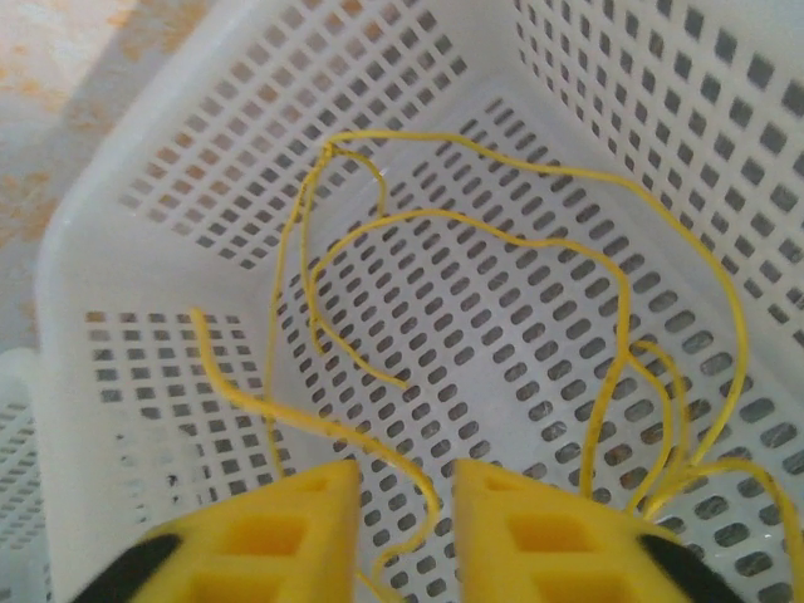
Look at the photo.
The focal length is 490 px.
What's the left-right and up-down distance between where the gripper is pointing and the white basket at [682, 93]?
right by 3.1 in / up by 2.5 in
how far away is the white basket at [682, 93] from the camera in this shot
approx. 5.5 in
